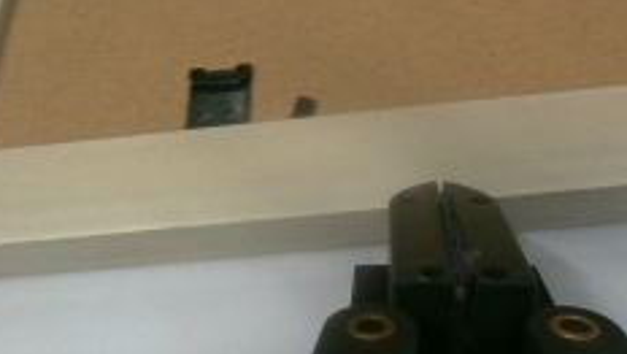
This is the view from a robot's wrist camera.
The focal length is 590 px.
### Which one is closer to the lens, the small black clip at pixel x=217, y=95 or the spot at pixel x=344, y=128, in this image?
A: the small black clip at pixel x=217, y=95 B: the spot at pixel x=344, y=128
B

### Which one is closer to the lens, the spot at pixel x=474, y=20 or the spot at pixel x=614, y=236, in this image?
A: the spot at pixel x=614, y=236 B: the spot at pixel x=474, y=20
A

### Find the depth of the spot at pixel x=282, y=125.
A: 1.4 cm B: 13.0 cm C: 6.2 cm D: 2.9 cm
B

